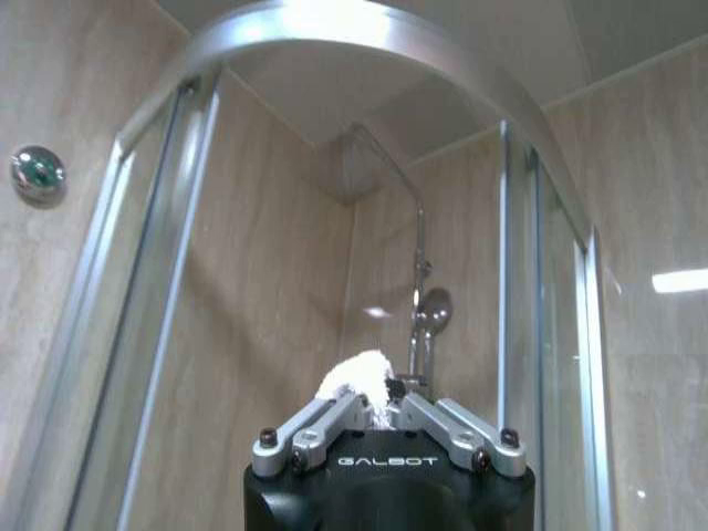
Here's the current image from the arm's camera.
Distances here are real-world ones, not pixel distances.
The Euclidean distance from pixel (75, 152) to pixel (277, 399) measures 74.3 centimetres.
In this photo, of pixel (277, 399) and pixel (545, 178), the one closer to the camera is pixel (545, 178).
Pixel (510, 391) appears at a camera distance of 54.3 centimetres.
